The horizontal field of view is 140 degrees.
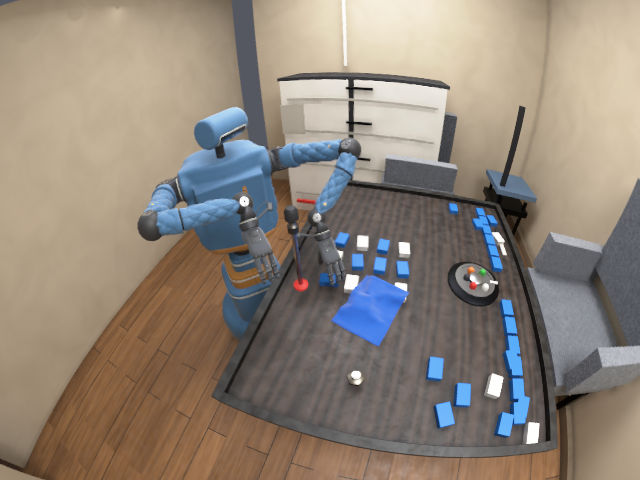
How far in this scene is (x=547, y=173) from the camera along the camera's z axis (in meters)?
1.747

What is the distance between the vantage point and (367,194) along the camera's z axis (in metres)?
1.604

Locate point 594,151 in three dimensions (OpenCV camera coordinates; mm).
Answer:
(1962, -633, 1040)

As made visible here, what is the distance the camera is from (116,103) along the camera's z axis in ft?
4.644

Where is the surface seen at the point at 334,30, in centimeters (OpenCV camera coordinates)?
(14.5, -209.5, 202.5)

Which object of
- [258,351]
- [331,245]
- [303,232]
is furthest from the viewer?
[303,232]

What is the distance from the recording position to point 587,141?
110.7 centimetres

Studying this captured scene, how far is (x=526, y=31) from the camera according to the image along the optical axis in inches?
53.58

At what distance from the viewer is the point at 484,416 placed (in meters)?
0.581

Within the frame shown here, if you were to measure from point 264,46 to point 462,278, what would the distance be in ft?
9.545

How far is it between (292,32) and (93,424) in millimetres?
3859

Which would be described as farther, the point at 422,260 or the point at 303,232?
the point at 303,232

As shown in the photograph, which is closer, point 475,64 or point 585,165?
point 585,165

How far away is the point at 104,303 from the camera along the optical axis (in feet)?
5.326

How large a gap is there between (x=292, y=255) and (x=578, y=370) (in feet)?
4.606

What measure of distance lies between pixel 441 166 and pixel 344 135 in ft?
2.839

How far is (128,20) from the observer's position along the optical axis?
1.160 m

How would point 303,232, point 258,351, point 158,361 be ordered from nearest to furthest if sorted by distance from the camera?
point 258,351
point 303,232
point 158,361

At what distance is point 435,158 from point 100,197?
2.763m

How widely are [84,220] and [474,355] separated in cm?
245.9

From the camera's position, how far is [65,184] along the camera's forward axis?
1.175 m

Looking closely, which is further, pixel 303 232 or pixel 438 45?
pixel 438 45

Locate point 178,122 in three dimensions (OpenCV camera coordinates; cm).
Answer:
(-139.9, -116.2, 214.3)
